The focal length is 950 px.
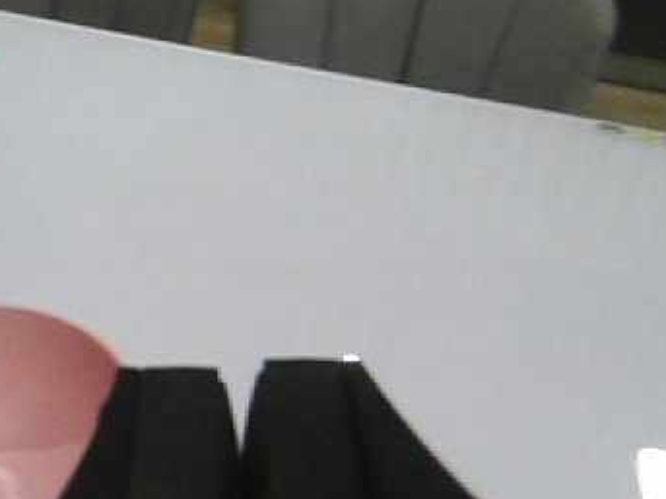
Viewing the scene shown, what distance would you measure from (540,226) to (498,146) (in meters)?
0.14

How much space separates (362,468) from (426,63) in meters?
1.27

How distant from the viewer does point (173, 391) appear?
0.10 meters

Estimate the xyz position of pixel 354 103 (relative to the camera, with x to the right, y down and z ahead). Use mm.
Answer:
(19, -130, 854)

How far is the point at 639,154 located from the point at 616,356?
32.3cm

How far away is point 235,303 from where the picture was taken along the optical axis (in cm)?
55.5

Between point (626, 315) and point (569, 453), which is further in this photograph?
point (626, 315)

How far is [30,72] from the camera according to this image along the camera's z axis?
0.79 metres

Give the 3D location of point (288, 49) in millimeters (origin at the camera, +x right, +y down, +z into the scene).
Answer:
(-59, -269, 1274)

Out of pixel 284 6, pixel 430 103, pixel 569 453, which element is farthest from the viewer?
pixel 284 6

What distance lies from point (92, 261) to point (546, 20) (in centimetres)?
83.5

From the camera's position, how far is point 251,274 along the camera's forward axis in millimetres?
584

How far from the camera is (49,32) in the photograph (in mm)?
885

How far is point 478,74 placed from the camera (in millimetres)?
1299

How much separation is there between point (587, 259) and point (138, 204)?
0.30 m

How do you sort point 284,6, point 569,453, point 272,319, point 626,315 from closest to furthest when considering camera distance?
point 569,453 → point 272,319 → point 626,315 → point 284,6

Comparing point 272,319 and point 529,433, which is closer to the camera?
point 529,433

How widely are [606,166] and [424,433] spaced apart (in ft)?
1.35

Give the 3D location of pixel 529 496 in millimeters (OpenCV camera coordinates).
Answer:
(88, 112, 467)

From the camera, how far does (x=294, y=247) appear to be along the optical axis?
620 millimetres

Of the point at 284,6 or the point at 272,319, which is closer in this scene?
the point at 272,319

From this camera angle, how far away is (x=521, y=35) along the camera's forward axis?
49.42 inches

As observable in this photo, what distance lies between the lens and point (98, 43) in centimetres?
87.9
